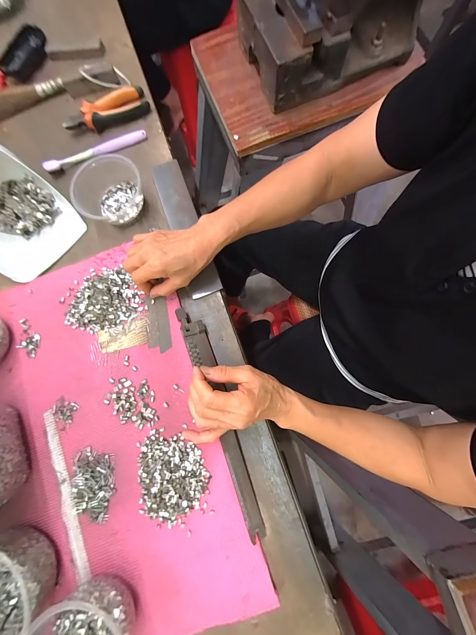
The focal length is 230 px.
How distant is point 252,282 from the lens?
1.07 m

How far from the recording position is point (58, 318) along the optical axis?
357 mm

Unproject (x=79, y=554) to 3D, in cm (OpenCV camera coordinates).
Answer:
(-20.8, 31.1, 30.3)

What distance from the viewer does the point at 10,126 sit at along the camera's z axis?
0.45 m

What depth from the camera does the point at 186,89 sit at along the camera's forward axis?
0.91m

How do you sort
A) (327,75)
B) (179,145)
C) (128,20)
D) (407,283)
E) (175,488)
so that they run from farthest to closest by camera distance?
(179,145) → (128,20) → (327,75) → (175,488) → (407,283)

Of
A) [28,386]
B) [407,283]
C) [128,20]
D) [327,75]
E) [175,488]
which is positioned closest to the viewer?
[407,283]

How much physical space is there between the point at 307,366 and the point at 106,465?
449mm

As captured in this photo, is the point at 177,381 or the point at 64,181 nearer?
the point at 177,381

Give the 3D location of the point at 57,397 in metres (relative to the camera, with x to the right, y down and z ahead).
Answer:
(-0.264, 0.118, 0.337)

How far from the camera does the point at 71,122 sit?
0.41 meters

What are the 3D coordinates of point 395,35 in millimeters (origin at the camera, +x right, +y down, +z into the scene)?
(287, -514, 421)

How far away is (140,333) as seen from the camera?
0.35m

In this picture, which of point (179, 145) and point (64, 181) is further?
point (179, 145)

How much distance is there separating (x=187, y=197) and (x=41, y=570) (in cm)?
53.2

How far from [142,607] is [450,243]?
1.726 ft

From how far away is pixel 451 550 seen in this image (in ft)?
1.19

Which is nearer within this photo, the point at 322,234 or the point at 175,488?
the point at 175,488

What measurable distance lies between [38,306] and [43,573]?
0.34m

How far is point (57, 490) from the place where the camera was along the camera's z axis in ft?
1.05

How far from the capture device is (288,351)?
0.59m

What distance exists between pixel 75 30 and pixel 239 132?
1.344 feet

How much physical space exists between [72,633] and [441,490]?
0.45 m
